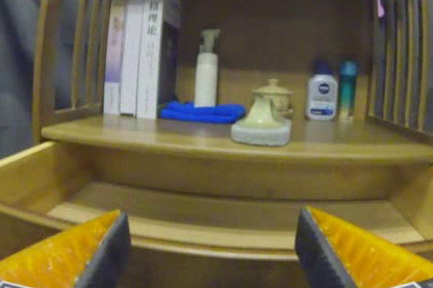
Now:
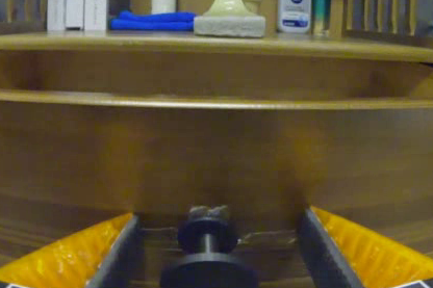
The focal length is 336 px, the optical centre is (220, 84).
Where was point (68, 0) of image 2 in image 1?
[122, 89]
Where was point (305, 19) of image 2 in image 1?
[331, 107]
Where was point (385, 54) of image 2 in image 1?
[386, 159]
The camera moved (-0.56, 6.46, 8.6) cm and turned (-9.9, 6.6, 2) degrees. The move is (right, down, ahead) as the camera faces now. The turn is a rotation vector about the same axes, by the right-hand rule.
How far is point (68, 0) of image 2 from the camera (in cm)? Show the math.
In image 1: (122, 89)
Lens distortion: too large to triangulate
Estimated depth ≈ 46.4 cm
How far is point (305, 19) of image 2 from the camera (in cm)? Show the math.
In image 1: (331, 107)
Lens distortion: too large to triangulate
Estimated depth ≈ 59.6 cm
